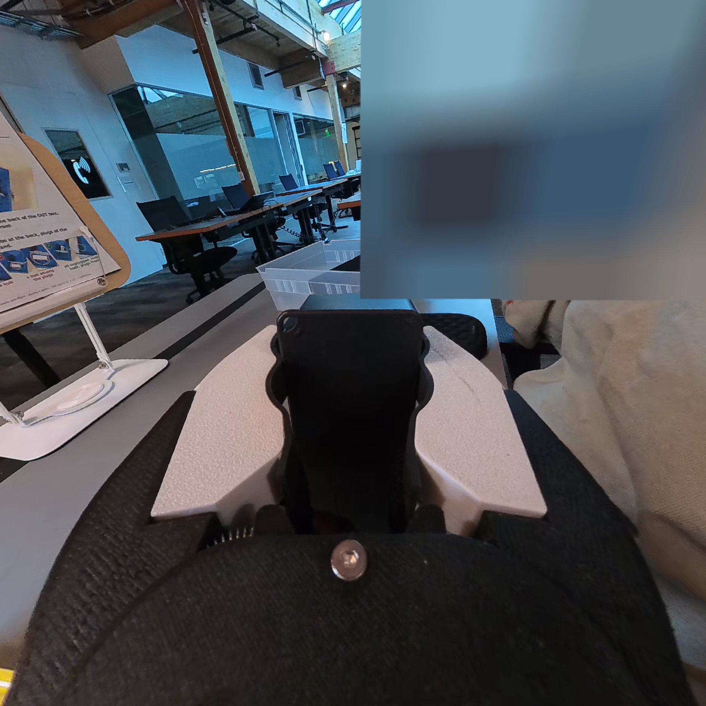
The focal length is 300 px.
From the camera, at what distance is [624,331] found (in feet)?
0.706

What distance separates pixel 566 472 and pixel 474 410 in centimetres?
2.4

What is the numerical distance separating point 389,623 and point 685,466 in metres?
0.199

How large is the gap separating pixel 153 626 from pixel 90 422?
511 mm

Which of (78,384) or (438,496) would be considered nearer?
(438,496)

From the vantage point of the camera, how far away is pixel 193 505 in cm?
6.1

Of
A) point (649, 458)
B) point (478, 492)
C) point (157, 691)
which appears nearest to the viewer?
point (157, 691)

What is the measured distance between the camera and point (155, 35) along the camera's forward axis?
4360 mm

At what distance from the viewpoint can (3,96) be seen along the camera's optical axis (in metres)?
3.364

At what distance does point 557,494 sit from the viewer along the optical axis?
0.207 feet

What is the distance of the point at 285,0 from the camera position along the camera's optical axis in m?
4.799

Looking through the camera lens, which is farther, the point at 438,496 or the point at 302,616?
the point at 438,496

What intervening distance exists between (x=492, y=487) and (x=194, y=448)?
68 mm

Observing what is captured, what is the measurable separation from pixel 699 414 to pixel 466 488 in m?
0.176

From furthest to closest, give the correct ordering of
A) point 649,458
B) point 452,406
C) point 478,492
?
1. point 649,458
2. point 452,406
3. point 478,492

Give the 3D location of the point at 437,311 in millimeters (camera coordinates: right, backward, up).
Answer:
(149, -536, 73)

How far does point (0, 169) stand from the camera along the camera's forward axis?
1.303 feet

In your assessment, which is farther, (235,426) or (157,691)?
(235,426)

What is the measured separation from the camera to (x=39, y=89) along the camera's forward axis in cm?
363.9

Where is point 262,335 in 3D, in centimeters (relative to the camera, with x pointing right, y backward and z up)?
(-3.5, -11.7, 0.7)

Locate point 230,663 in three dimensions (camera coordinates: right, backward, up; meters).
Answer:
(-0.016, -0.040, -0.040)

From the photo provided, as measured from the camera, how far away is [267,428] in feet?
0.255

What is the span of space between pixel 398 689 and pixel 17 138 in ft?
2.273
